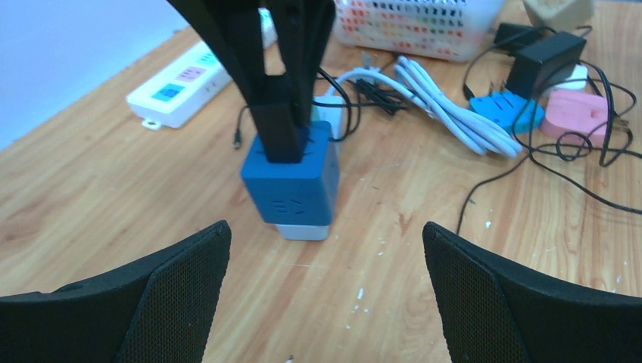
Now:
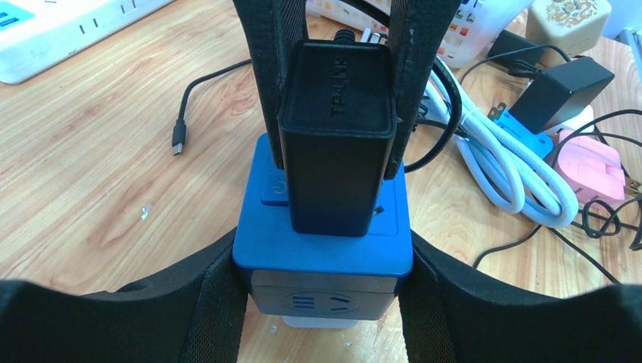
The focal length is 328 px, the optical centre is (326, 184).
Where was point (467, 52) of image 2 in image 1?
[467, 48]
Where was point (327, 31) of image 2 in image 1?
[360, 56]
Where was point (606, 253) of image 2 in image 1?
[590, 176]
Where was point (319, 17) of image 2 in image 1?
[354, 47]
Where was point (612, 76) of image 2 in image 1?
[582, 42]
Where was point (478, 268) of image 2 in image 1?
[476, 194]
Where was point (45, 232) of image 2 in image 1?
[209, 199]
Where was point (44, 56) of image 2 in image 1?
[191, 109]
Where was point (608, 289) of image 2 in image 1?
on the gripper
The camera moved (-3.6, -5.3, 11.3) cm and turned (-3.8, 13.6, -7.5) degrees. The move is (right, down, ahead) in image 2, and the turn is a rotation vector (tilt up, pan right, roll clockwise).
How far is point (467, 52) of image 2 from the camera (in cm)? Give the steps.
Match in image 1: (467, 48)
Lens distortion: small
With the camera's turn undone = (467, 48) rotated by (3.8, -13.6, 7.5) degrees = (401, 47)
Parallax in x = 401 - 467 = -66 px
Pixels from centre = 401 - 326 = 75 px
Depth = (focal length · move right - pixels from centre · move ahead) / parallax = (328 · (-3.6) - 75 · 11.3) / (-66) = (-1180.8 - 847.5) / (-66) = -2028.3 / (-66) = 30.7 cm
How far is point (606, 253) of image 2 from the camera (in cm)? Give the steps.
Match in image 1: (590, 176)
Lens distortion: small
With the camera's turn undone = (590, 176) rotated by (3.8, -13.6, 7.5) degrees = (481, 182)
Parallax in x = 481 - 606 = -125 px
Pixels from centre = 481 - 326 = 155 px
Depth = (focal length · move right - pixels from centre · move ahead) / parallax = (328 · (-3.6) - 155 · 11.3) / (-125) = (-1180.8 - 1751.5) / (-125) = -2932.3 / (-125) = 23.5 cm
